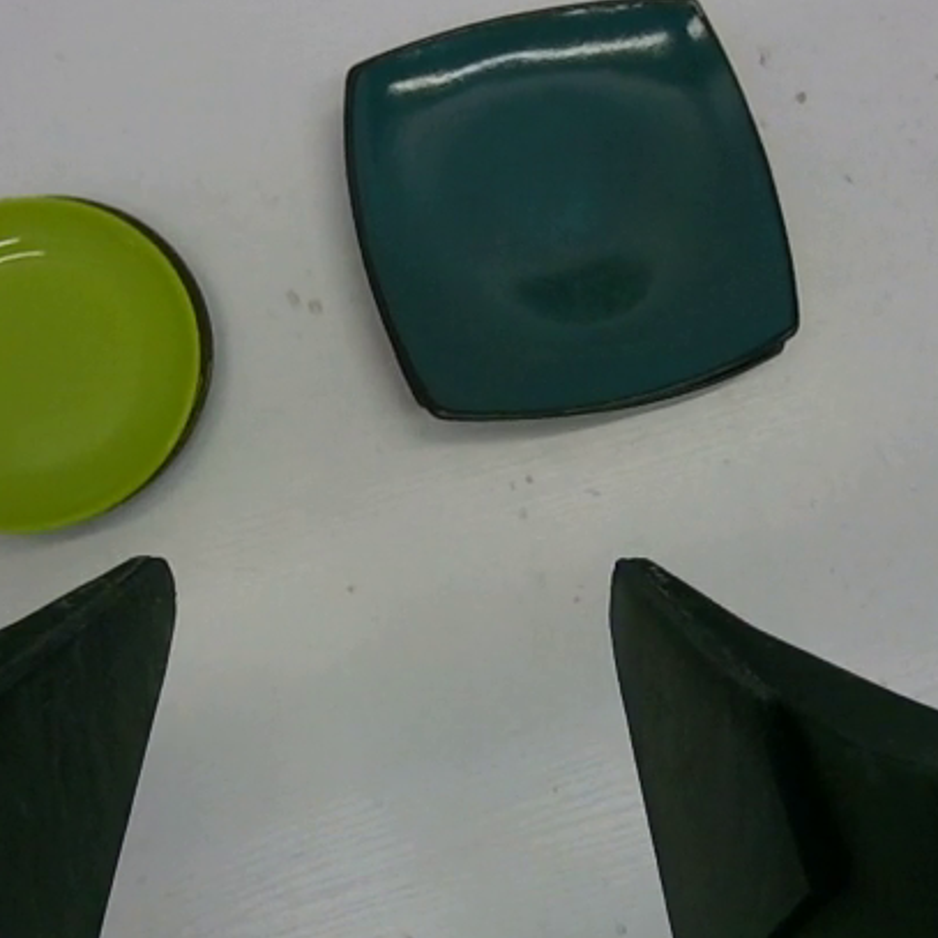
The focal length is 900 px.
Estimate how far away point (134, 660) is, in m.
0.132
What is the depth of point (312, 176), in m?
0.430
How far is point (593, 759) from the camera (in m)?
0.398
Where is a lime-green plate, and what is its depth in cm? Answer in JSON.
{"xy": [21, 362], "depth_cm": 40.0}
